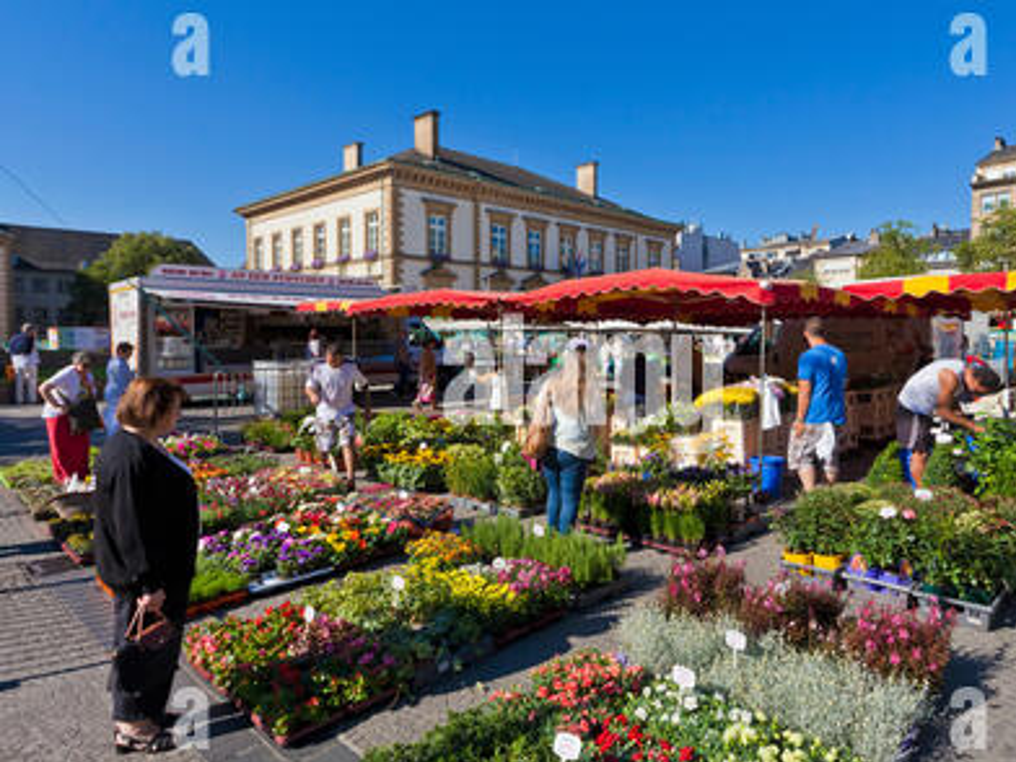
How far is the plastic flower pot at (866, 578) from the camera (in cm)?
484.0
